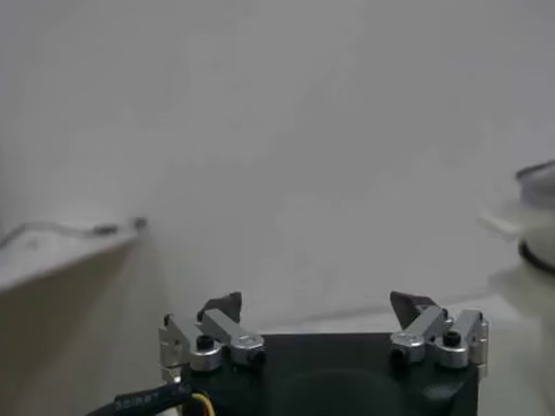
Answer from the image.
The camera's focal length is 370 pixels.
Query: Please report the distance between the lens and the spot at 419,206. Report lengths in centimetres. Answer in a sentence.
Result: The camera sees the spot at 419,206 at a depth of 59.0 cm.
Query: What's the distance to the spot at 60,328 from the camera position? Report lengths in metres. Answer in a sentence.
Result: The z-distance from the camera to the spot at 60,328 is 0.684 m.
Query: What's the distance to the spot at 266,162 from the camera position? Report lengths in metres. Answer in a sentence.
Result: From where the picture was taken, the spot at 266,162 is about 0.614 m away.
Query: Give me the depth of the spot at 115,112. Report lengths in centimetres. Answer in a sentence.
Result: The z-distance from the camera to the spot at 115,112 is 63.7 cm.
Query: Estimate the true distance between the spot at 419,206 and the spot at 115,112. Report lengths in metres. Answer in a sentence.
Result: Going straight from the spot at 419,206 to the spot at 115,112 covers 0.528 m.
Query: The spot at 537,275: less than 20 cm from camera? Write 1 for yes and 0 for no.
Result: 0
